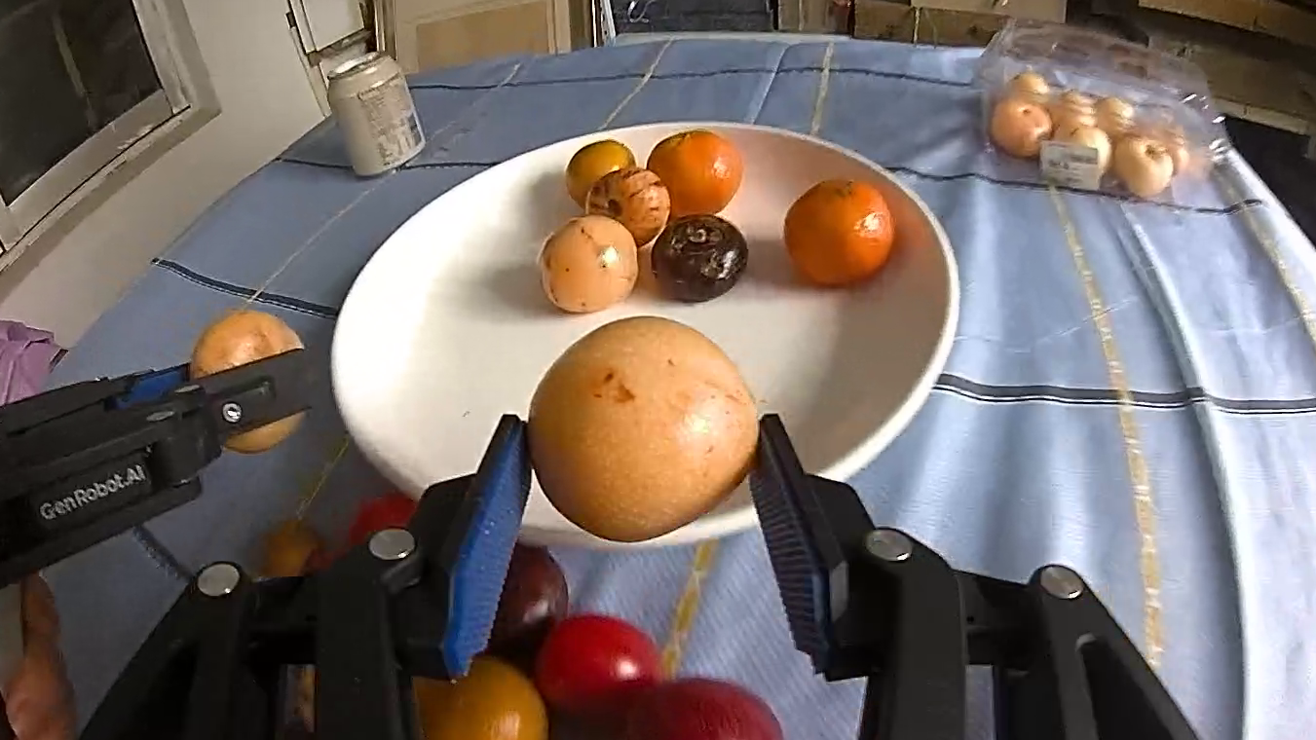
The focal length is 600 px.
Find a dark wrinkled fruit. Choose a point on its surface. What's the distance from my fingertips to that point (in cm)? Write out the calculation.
Where the fingertips would meet: pixel (643, 448), depth ~ 12.9 cm
Dark wrinkled fruit: pixel (703, 254), depth ~ 24.8 cm
Ahead = object depth - fingertip depth = 24.8 - 12.9 = 11.9 cm
Right of the fingertips ~ 2.6 cm
Down from the fingertips ~ -4.8 cm
Distance = sqrt(ahead**2 + right**2 + down**2) = sqrt(11.9**2 + 2.6**2 + (-4.8)**2) = 13.1 cm
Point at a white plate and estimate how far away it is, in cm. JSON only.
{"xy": [449, 333], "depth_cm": 26.3}
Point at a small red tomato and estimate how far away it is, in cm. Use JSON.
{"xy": [595, 663], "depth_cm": 12.7}
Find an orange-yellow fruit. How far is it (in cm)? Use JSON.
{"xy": [487, 724], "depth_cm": 11.2}
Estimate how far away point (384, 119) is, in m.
0.417
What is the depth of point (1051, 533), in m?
0.148
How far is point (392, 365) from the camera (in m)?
0.232
